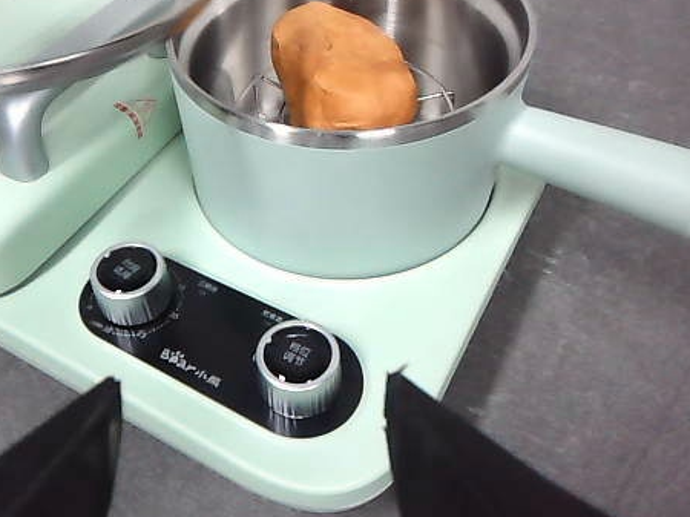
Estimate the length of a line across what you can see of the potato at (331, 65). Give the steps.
Real size ≈ 6.1 cm
Edges: (273, 65), (410, 65)
Apparent size = 410 − 273 = 137 px
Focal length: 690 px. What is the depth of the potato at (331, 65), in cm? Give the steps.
Distance = focal length × real size / apparent size = 690 × 6.1 / 137 = 30.7 cm
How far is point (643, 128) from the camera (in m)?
0.450
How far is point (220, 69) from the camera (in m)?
0.340
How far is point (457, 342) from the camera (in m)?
0.289
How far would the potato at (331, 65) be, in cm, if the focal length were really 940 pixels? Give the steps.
Distance = focal length × real size / apparent size = 940 × 6.1 / 137 = 41.9 cm
